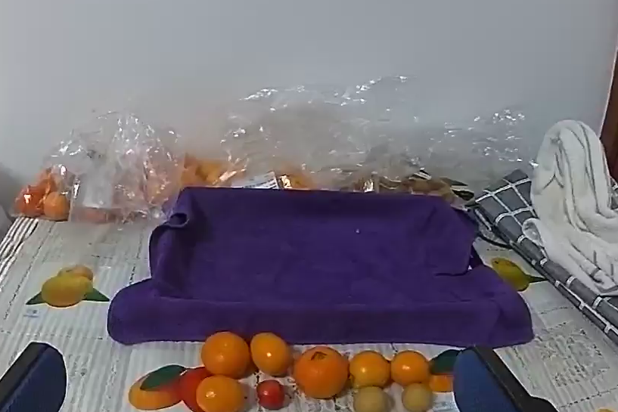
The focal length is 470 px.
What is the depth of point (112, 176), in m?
0.542
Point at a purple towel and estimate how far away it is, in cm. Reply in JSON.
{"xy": [316, 267], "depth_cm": 48.6}
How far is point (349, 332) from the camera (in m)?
0.394
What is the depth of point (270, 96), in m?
0.607
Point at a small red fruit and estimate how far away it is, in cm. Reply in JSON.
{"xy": [270, 394], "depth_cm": 33.5}
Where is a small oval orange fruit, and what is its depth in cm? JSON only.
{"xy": [321, 370], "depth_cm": 33.7}
